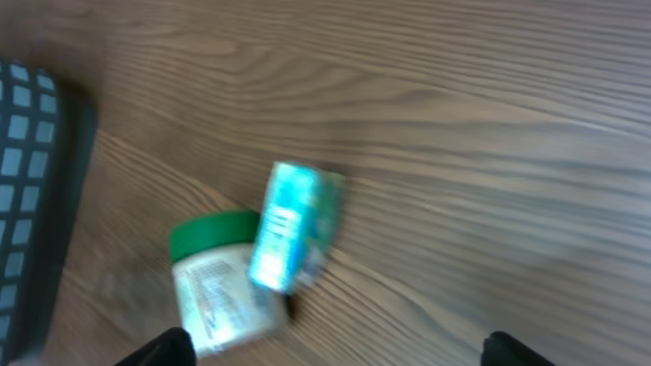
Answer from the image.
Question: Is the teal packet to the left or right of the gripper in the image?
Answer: Left.

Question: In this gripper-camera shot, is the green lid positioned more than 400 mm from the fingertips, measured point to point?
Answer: Nope.

